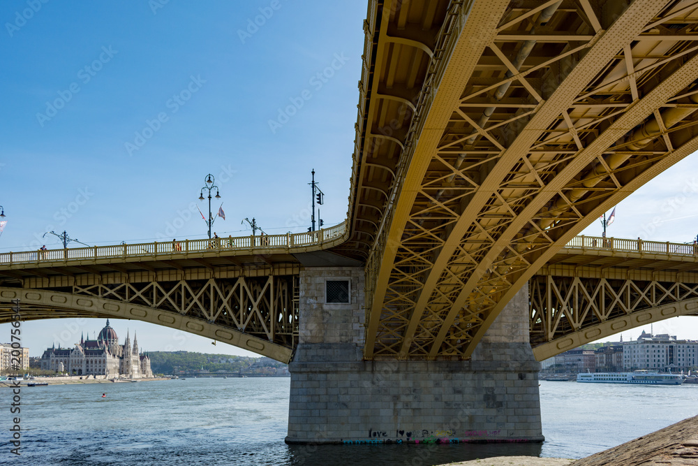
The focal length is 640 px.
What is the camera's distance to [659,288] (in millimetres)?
35781

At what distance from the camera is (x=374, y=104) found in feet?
44.5

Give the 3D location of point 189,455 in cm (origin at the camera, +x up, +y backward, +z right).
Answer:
(-1003, -2875, -718)

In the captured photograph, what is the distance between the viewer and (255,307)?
31922 millimetres

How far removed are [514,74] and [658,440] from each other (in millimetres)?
5862

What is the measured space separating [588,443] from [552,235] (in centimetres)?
1642

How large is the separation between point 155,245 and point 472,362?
16525mm

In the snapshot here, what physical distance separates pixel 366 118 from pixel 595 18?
6.14 metres

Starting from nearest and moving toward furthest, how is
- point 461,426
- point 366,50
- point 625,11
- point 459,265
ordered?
point 625,11, point 366,50, point 459,265, point 461,426

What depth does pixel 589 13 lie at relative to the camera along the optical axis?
8945mm

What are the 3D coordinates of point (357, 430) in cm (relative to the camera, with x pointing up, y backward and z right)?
(-880, -2855, 36)

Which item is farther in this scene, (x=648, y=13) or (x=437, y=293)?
(x=437, y=293)

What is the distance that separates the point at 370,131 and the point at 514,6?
5771 millimetres

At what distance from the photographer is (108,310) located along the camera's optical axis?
1331 inches

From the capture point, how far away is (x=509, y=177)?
55.3 feet

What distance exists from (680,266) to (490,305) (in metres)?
14.2

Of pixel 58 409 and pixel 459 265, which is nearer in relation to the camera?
pixel 459 265

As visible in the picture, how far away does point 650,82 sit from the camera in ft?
38.7

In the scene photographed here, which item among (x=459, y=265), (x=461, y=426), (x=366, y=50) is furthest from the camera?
(x=461, y=426)

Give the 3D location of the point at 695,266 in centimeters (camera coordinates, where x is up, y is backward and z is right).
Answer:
(-180, -3422, 1857)

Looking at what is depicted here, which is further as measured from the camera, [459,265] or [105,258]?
[105,258]

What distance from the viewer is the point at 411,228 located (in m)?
21.3

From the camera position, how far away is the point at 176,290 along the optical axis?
34062 mm
